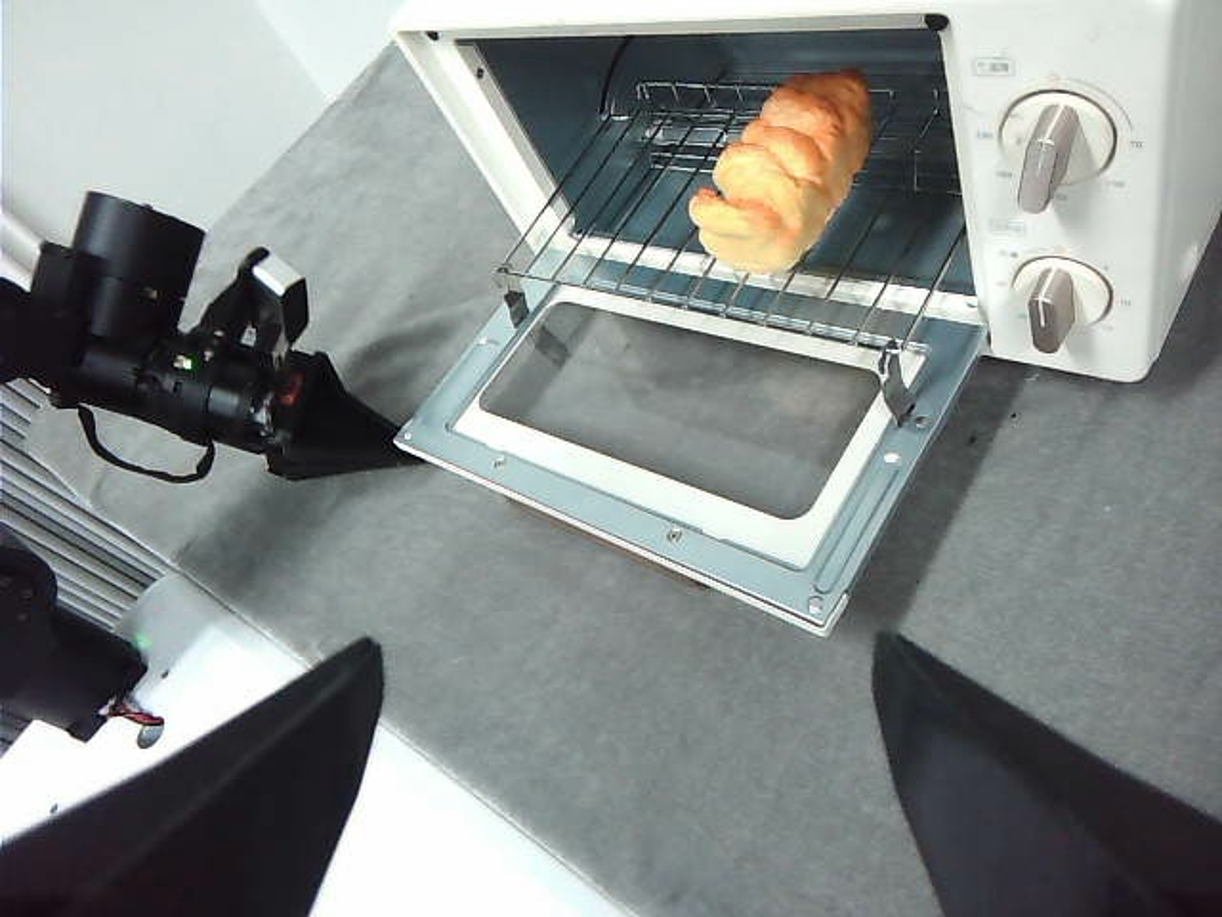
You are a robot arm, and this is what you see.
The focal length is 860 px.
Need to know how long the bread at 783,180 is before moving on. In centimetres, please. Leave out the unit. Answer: 10.8
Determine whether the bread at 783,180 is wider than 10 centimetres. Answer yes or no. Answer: no
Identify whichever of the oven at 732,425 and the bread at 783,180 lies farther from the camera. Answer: oven
